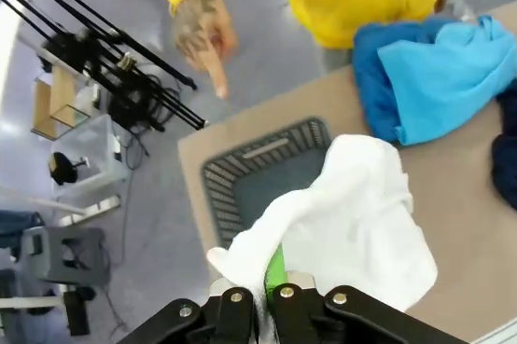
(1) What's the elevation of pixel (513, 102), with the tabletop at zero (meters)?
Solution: ~0.049 m
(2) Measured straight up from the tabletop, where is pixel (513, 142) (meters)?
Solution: ~0.036 m
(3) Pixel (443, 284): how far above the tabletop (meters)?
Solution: ~0.000 m
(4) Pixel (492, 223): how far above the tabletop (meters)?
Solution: ~0.000 m
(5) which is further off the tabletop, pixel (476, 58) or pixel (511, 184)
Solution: pixel (476, 58)
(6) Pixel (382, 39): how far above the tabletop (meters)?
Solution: ~0.057 m
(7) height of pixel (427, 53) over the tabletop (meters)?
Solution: ~0.104 m
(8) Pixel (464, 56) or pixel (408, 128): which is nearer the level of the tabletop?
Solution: pixel (408, 128)
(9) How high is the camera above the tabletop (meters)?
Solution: ~0.613 m
